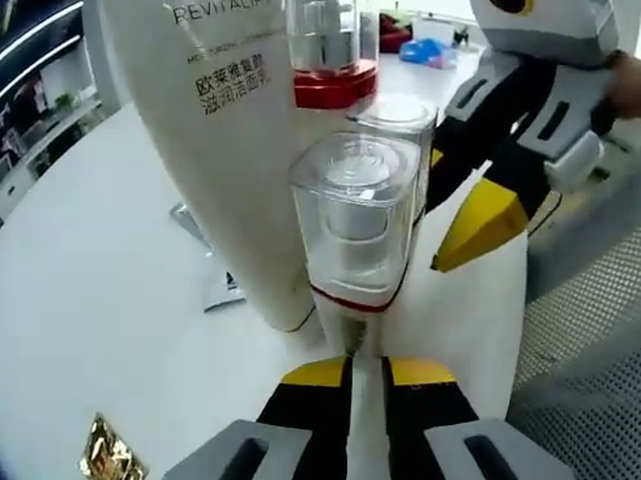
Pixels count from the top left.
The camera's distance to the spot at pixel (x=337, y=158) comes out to 6.3 centimeters.
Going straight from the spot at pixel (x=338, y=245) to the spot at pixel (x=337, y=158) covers 2.1 centimeters.
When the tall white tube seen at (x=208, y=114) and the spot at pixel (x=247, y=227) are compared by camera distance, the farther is the spot at pixel (x=247, y=227).
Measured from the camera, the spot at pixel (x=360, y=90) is 9.1 centimeters away.
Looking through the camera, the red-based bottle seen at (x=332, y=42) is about 7.9 centimeters away.
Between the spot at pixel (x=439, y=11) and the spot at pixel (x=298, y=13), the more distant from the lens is the spot at pixel (x=439, y=11).
